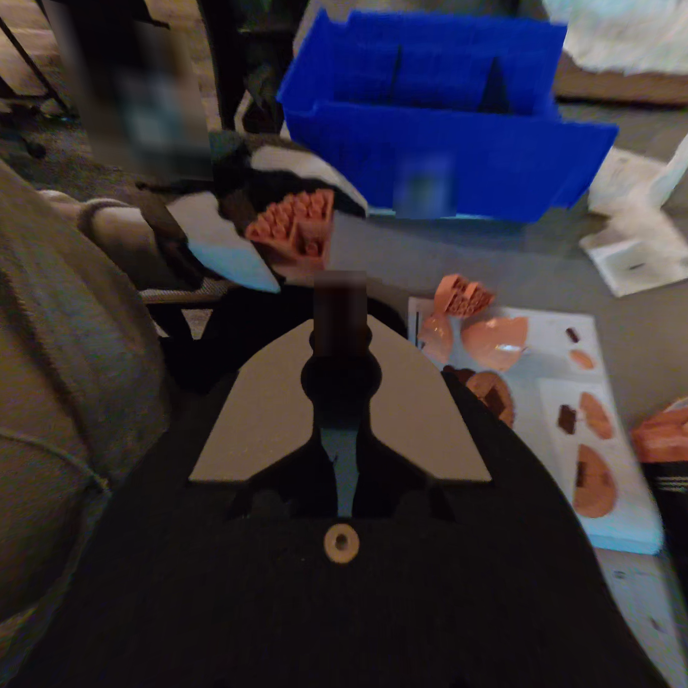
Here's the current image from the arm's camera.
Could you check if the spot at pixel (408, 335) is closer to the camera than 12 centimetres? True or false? False
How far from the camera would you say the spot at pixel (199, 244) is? In camera coordinates, the spot at pixel (199, 244) has a depth of 14.8 centimetres.
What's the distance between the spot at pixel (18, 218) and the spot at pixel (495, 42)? In the real scene, the spot at pixel (18, 218) and the spot at pixel (495, 42) are separated by 48.7 centimetres, point to point.
